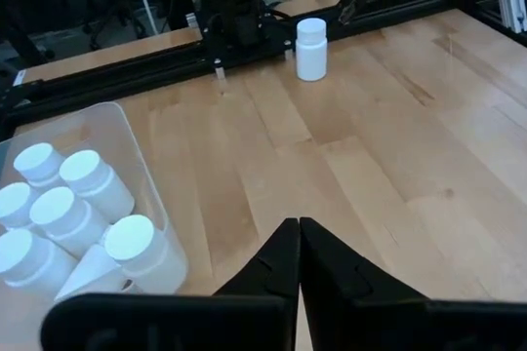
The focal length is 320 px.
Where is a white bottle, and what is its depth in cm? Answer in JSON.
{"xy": [311, 43], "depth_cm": 39.3}
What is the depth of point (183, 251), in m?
0.265
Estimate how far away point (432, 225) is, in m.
0.277
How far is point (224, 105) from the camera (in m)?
0.423
